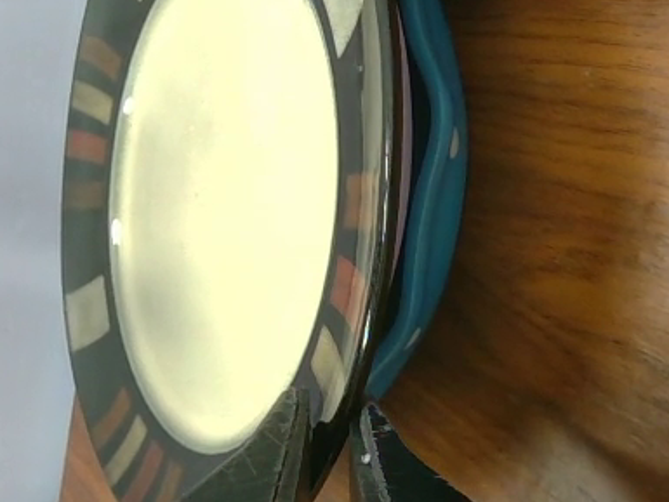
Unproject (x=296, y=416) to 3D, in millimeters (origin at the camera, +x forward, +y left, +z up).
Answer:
(125, 7, -31)

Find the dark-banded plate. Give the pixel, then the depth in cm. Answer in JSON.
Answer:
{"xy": [221, 193], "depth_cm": 21.9}

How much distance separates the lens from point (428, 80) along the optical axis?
6.51 inches

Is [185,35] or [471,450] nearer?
[471,450]

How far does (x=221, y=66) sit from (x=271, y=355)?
0.298 feet

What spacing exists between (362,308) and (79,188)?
7.96 inches

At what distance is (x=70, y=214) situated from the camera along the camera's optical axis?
29.3 cm

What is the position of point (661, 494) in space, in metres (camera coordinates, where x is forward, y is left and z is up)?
(0.140, -0.070, -0.052)

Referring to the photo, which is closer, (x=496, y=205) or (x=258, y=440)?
(x=258, y=440)

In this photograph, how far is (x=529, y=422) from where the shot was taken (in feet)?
0.55

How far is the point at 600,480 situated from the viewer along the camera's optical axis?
0.15m

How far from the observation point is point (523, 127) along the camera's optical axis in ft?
0.57

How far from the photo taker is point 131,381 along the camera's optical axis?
25.6cm

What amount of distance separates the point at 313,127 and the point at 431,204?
0.04m

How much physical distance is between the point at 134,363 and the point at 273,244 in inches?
3.84

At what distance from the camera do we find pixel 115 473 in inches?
9.64

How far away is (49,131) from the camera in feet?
1.29

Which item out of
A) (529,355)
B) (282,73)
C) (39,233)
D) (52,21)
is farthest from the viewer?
(39,233)
